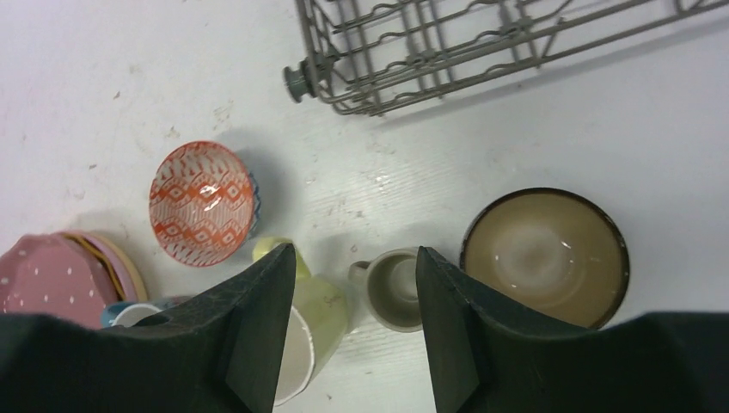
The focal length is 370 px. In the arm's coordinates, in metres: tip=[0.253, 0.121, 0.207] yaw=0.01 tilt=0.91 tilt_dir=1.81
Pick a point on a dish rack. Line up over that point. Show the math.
Dish rack: pixel (390, 58)
Going straight down, the gripper lands at: (419, 226)
Error right in the picture ≈ -0.025 m
Error up in the picture ≈ 0.160 m
Picture right, in the arm's axes = (cos(yaw), sin(yaw)) = (cos(0.01), sin(0.01)) = (1.000, 0.010)
Picture up, in the arm's axes = (-sin(yaw), cos(yaw)) = (-0.010, 1.000)
Move = error right * picture right + error up * picture up = -0.025 * (1.000, 0.010) + 0.160 * (-0.010, 1.000) = (-0.027, 0.160) m
New position = tip + move = (0.253, 0.121) + (-0.027, 0.160) = (0.226, 0.281) m
Length of the move = sqrt((-0.027)^2 + 0.160^2) = 0.162 m
Already lined up (within 0.02 m)? 0.162 >= 0.02, so no
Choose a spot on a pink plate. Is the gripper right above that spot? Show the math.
Pink plate: pixel (54, 281)
Going straight down, the gripper lands at: (419, 226)
Error right in the picture ≈ -0.391 m
Error up in the picture ≈ -0.063 m
Picture right, in the arm's axes = (cos(yaw), sin(yaw)) = (cos(0.01), sin(0.01)) = (1.000, 0.010)
Picture up, in the arm's axes = (-sin(yaw), cos(yaw)) = (-0.010, 1.000)
Move = error right * picture right + error up * picture up = -0.391 * (1.000, 0.010) + (-0.063) * (-0.010, 1.000) = (-0.390, -0.067) m
New position = tip + move = (0.253, 0.121) + (-0.390, -0.067) = (-0.137, 0.054) m
Length of the move = sqrt((-0.390)^2 + (-0.067)^2) = 0.396 m
Lined up (within 0.02 m)? 0.396 >= 0.02, so no
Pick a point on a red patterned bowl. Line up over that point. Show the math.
Red patterned bowl: pixel (204, 193)
Going straight down, the gripper lands at: (419, 226)
Error right in the picture ≈ -0.226 m
Error up in the picture ≈ 0.033 m
Picture right, in the arm's axes = (cos(yaw), sin(yaw)) = (cos(0.01), sin(0.01)) = (1.000, 0.010)
Picture up, in the arm's axes = (-sin(yaw), cos(yaw)) = (-0.010, 1.000)
Move = error right * picture right + error up * picture up = -0.226 * (1.000, 0.010) + 0.033 * (-0.010, 1.000) = (-0.226, 0.031) m
New position = tip + move = (0.253, 0.121) + (-0.226, 0.031) = (0.027, 0.152) m
Length of the move = sqrt((-0.226)^2 + 0.031^2) = 0.228 m
Already lined up (within 0.02 m)? 0.228 >= 0.02, so no
